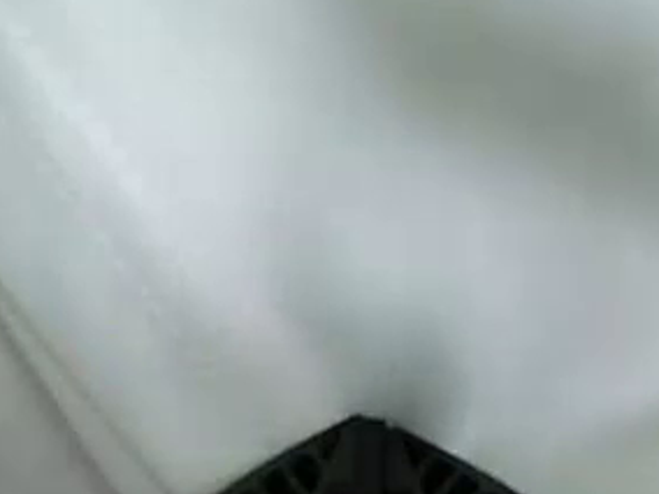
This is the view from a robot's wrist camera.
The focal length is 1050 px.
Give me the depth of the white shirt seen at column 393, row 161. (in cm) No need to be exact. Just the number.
14

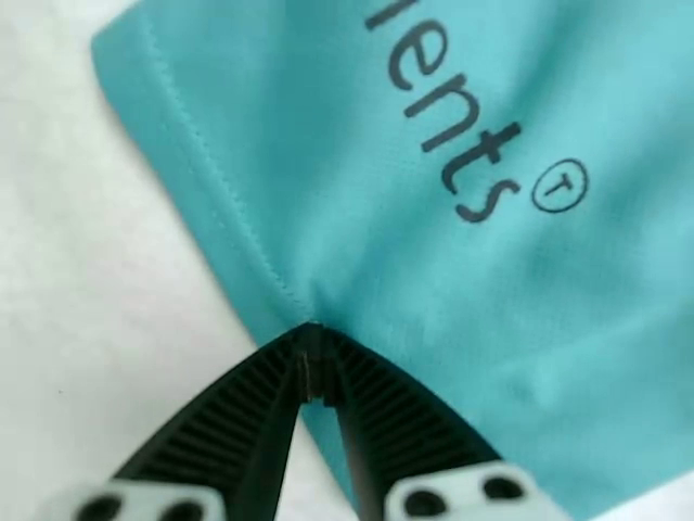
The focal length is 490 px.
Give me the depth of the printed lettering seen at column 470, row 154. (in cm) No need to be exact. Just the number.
11

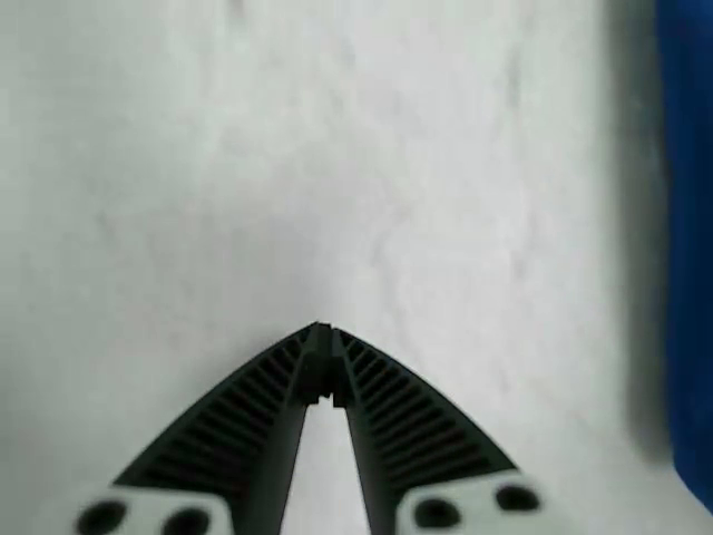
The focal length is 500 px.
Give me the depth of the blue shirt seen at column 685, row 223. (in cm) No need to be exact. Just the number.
13

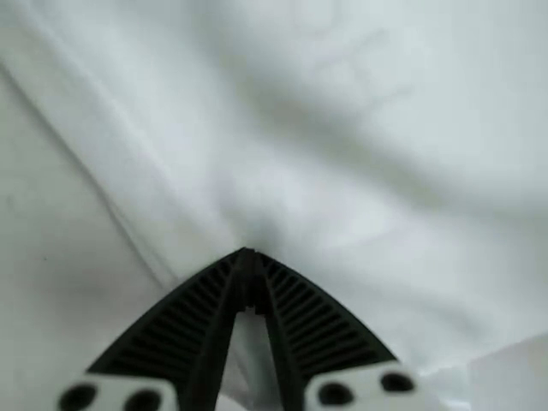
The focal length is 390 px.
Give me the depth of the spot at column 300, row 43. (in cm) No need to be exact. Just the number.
12

